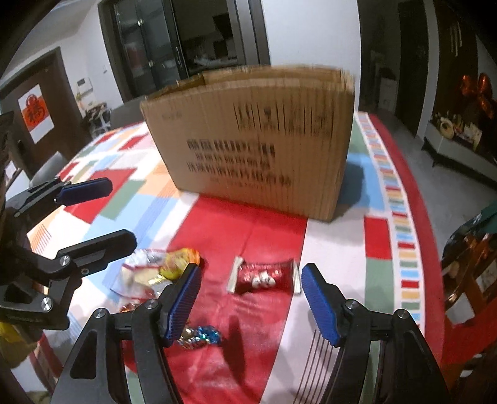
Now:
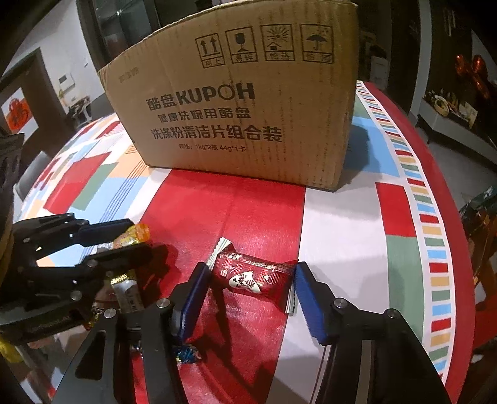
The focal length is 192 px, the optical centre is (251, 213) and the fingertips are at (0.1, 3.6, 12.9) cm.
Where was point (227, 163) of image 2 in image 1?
[248, 197]
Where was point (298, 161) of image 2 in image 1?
[303, 201]
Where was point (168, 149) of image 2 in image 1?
[201, 180]
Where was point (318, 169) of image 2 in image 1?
[317, 208]
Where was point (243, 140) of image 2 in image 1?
[263, 183]
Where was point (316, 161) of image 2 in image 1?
[315, 202]
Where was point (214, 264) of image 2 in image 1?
[237, 273]
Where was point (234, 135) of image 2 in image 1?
[256, 179]
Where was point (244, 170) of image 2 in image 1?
[261, 202]
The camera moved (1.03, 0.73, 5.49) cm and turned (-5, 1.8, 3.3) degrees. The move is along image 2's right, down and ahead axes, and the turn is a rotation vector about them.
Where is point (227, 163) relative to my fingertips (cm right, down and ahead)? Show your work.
In image 1: (248, 197)
Lens distortion: too large to triangulate
Depth by eye ≈ 17.5 cm
Right of the camera = (x - centre x) · depth / focal length = (227 - 251) · 17.5 / 192 = -2.2 cm
Down from the camera = (y - centre y) · depth / focal length = (163 - 213) · 17.5 / 192 = -4.6 cm
Offset = (right, down, depth) - fingertips = (-2.2, -4.6, 17.5) - (0.1, 3.6, 12.9) = (-2.3, -8.2, 4.6) cm
Between the fingers? no
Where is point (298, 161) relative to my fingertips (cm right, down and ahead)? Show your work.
In image 1: (303, 201)
Lens distortion: too large to triangulate
Depth by eye ≈ 14.4 cm
Right of the camera ≈ 3.7 cm
Down from the camera ≈ -4.2 cm
Offset = (right, down, depth) - fingertips = (3.7, -4.2, 14.4) - (0.1, 3.6, 12.9) = (3.6, -7.8, 1.5) cm
Between the fingers? no
